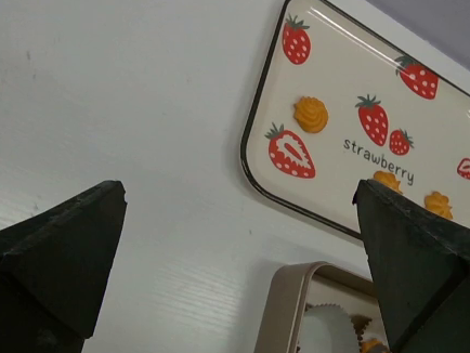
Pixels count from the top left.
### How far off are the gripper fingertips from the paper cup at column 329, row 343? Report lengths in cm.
I estimate 29.1cm.

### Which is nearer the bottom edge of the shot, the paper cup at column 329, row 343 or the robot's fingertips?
The paper cup at column 329, row 343 is closer to the bottom edge than the robot's fingertips.

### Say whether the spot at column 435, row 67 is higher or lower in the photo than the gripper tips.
In the photo, the spot at column 435, row 67 appears higher than the gripper tips.

